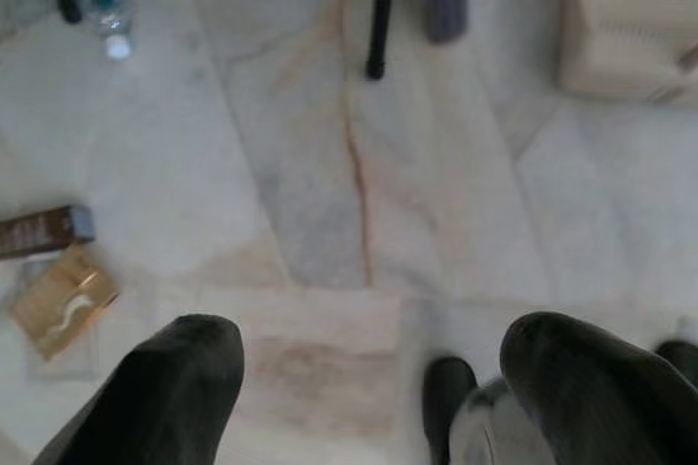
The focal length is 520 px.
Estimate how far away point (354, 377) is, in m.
0.67
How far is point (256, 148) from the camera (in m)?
0.68
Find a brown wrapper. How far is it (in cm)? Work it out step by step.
Pixel: (20, 234)
Opposite edges: (9, 219), (19, 257)
Apparent size = sqrt((19 - 9)^2 + (257 - 219)^2) = 39 px
Physical size ≈ 5.2 cm
Distance = focal length * physical size / apparent size = 520 * 5.2 / 39 = 69.3 cm
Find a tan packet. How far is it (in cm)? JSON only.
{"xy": [65, 299], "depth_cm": 68.2}
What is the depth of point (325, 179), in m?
0.68
